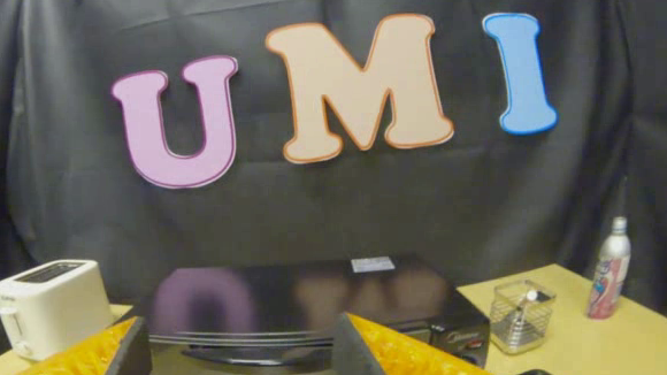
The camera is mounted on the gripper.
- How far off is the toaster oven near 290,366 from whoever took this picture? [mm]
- 260 millimetres
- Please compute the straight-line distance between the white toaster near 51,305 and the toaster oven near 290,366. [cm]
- 45.3 centimetres
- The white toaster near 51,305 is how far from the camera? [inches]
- 17.6 inches
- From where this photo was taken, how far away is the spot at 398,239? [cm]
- 79.9 centimetres
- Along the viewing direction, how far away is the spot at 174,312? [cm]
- 33.3 centimetres
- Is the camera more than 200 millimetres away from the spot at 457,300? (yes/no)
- Yes
